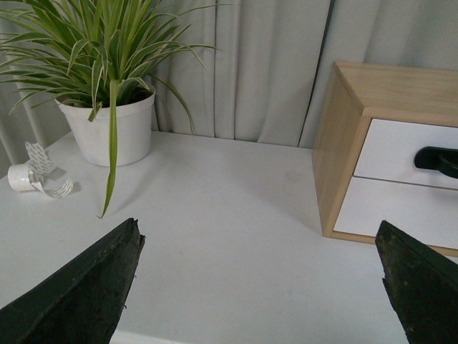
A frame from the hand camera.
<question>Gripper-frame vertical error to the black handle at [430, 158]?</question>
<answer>Go 8 cm down.</answer>
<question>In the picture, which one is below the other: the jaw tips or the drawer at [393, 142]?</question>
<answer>The jaw tips appear below the drawer at [393, 142] in the picture.</answer>
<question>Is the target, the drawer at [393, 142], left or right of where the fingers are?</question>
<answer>I'd say right.</answer>
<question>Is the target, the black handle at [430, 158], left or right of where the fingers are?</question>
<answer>I'd say right.</answer>
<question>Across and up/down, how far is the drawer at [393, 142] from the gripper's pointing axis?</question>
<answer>Move the gripper 19 cm right and 7 cm down.</answer>
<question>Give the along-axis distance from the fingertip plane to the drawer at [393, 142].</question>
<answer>The drawer at [393, 142]: 23 cm.</answer>
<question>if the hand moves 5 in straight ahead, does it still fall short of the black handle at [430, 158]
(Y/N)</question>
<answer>Y</answer>
